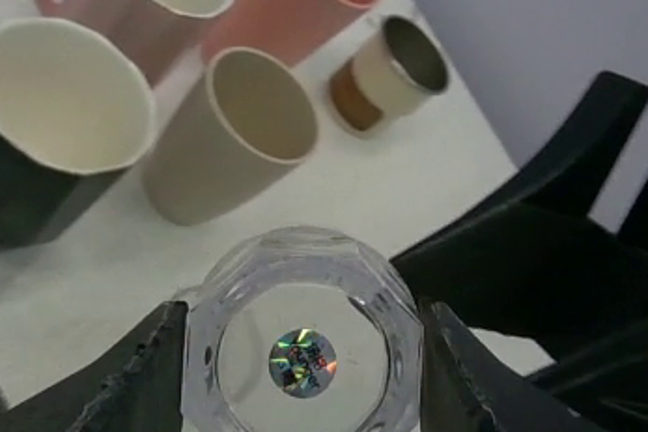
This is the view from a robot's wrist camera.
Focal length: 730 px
If the beige cup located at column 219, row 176 started tipping sideways toward the black mug, which side of the beige cup, right or left as the camera sees it, would need a brace?
(A) right (B) left
B
The black mug is not as close as the beige cup to which side edge of the photo, right or left?
(A) left (B) right
B
